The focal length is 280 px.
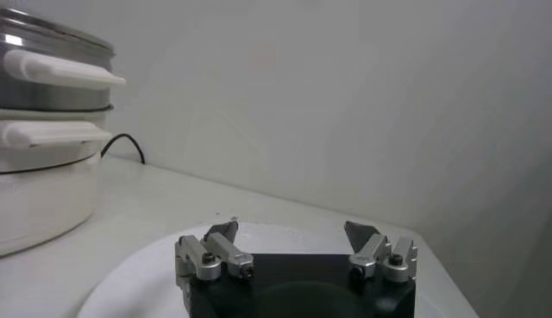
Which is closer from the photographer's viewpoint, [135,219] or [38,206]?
[38,206]

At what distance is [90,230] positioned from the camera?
0.355 meters

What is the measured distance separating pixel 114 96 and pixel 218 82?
0.257m

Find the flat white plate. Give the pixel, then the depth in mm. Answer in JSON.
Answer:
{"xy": [142, 272], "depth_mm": 266}

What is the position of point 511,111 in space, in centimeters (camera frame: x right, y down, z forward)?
(41.9, -8.9, 50.6)

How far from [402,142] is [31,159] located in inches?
21.83

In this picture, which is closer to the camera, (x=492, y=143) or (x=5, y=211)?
(x=5, y=211)

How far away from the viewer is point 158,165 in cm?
65.0

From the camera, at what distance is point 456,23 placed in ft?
1.616

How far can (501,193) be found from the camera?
53.6 centimetres

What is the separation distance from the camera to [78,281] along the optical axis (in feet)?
0.889

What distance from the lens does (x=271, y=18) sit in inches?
21.65

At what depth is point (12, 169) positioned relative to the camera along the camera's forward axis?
26.0 cm

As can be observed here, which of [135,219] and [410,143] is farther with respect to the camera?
[410,143]

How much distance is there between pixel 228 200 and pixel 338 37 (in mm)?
371

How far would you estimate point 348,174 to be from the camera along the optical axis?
578 millimetres

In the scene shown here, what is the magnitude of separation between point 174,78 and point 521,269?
0.815 metres

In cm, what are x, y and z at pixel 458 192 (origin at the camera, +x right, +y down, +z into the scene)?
(35.1, 6.2, 54.9)
